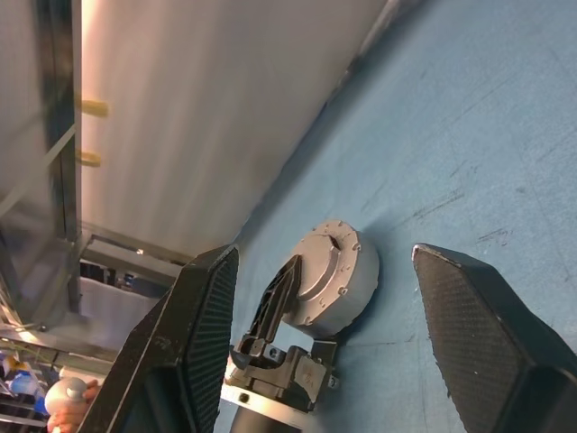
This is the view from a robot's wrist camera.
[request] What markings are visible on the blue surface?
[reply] Dark scuffs and scratches
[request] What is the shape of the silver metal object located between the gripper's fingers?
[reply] A short, round cylinder
[request] How much distance lies between the surface at (352, 389) and the spot near (326, 261), point to point?
[reply] 3.6 inches
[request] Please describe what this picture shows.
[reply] A pair of black gripper fingers frames a round silver metal component and a dark mechanical assembly against a scuffed blue surface, with a pale panel and assorted clutter to the left.
